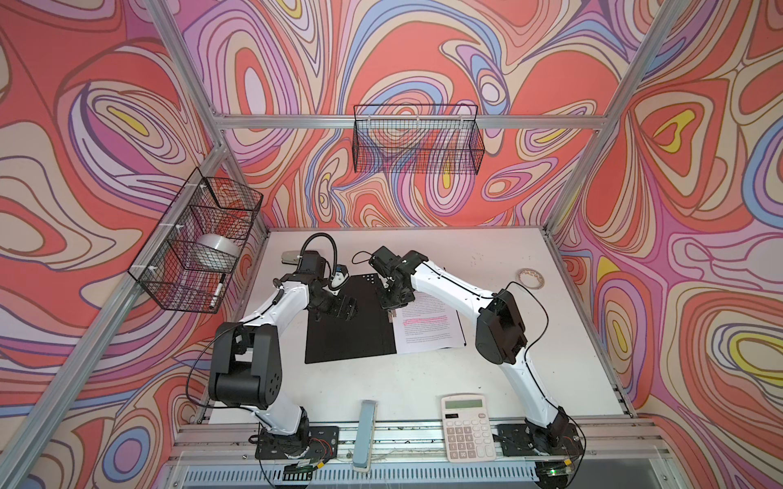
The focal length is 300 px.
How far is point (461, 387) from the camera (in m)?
0.84
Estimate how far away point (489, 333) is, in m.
0.55
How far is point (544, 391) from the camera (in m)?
0.64
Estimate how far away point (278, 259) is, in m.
1.12
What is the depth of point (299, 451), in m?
0.69
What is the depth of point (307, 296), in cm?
65.3
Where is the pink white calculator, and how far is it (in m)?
(469, 437), 0.737 m
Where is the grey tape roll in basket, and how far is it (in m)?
(231, 248), 0.750 m
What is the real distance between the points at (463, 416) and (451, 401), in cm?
4.5
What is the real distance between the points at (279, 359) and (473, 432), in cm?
53.0
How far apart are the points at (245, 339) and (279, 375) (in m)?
0.09
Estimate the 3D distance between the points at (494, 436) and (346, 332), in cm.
49.4
